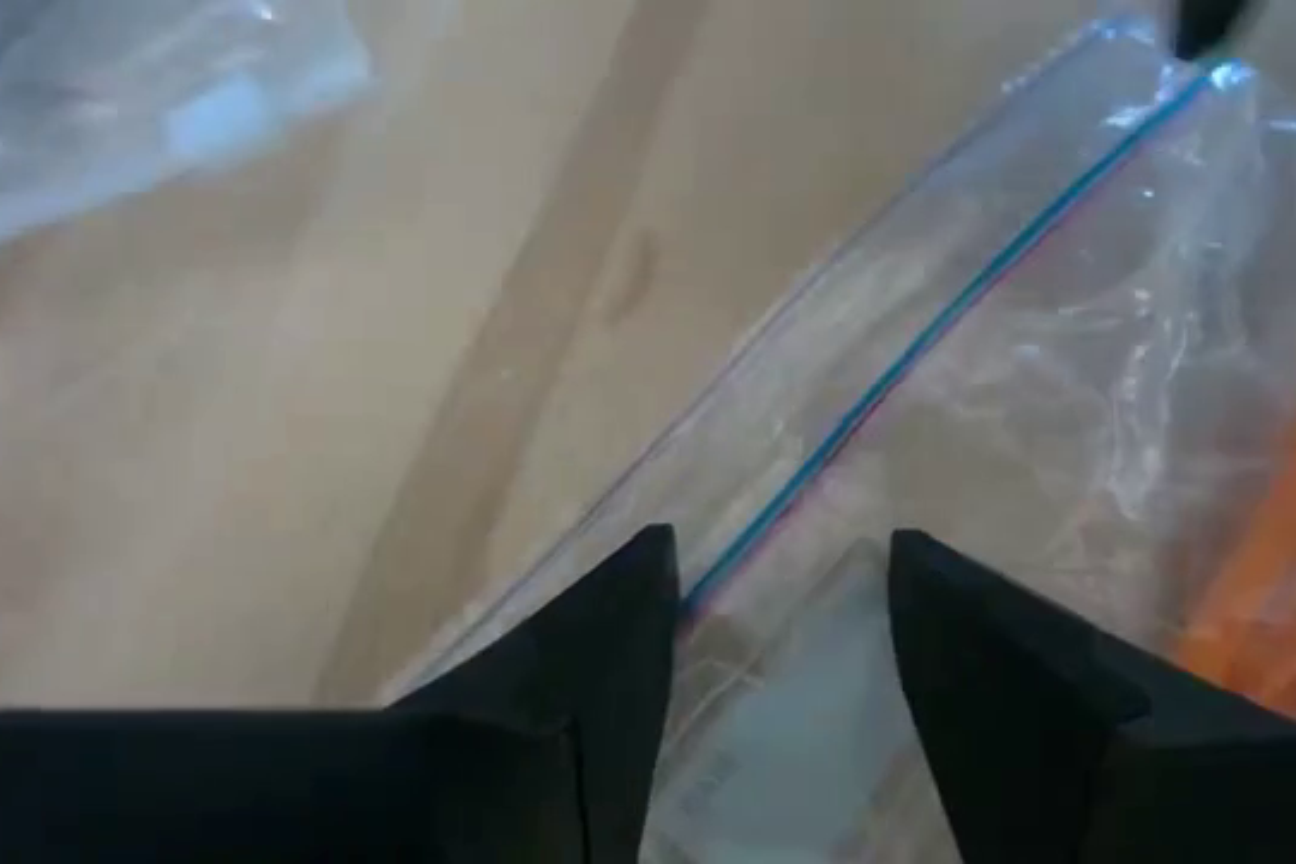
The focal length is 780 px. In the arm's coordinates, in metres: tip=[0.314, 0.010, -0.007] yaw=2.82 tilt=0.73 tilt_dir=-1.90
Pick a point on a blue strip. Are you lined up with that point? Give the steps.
Blue strip: pixel (1074, 193)
Spot straight below the gripper: (772, 574)
Error right in the image: about 0.051 m
Error up in the image: about 0.062 m
Image right, in the arm's axes = (cos(yaw), sin(yaw)) = (cos(2.82), sin(2.82)) = (-0.949, 0.316)
Image up, in the arm's axes = (-sin(yaw), cos(yaw)) = (-0.316, -0.949)
Move = error right * image right + error up * image up = 0.051 * (-0.949, 0.316) + 0.062 * (-0.316, -0.949) = (-0.068, -0.043) m
New position = tip + move = (0.314, 0.010) + (-0.068, -0.043) = (0.246, -0.033) m
Length of the move = sqrt((-0.068)^2 + (-0.043)^2) = 0.080 m
Lined up (within 0.02 m)? 0.080 >= 0.02, so no
